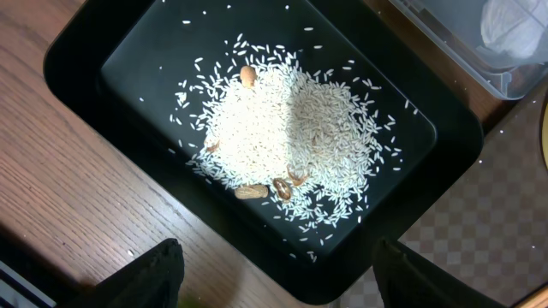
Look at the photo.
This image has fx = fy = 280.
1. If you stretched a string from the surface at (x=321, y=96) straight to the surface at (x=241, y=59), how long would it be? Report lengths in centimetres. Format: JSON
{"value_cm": 7.1}
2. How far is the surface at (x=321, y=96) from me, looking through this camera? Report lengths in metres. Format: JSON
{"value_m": 0.225}
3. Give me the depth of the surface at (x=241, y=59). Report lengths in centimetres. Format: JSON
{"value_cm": 22.3}
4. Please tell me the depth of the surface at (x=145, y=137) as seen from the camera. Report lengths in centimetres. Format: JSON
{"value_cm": 22.8}
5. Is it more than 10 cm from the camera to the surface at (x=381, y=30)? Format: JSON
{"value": true}
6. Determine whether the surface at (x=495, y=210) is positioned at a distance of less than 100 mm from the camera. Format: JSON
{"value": false}
